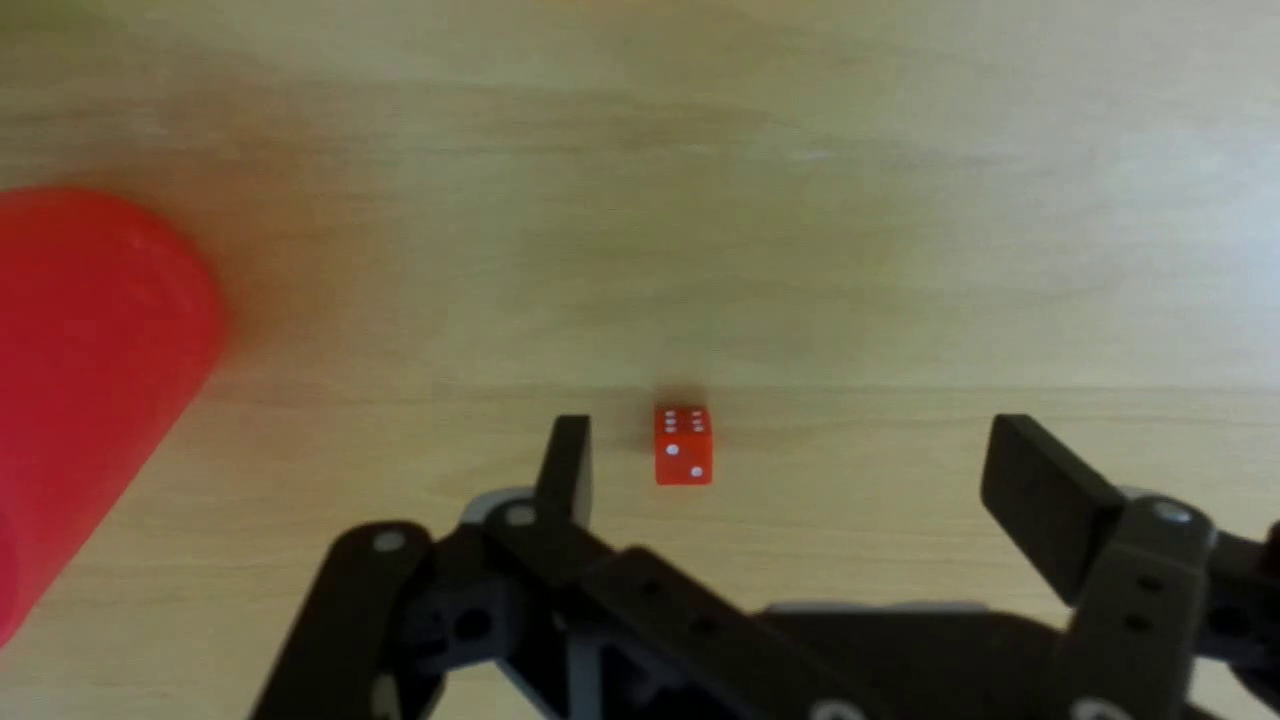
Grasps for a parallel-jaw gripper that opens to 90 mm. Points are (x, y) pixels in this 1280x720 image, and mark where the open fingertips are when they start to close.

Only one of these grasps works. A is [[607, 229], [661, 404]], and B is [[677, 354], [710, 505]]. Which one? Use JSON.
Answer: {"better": "B", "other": "finger_hits_object"}

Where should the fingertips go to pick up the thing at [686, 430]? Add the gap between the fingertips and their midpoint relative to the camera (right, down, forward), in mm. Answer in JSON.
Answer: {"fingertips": [[615, 439], [746, 433]], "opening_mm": 36, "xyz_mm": [10, 20, 201]}

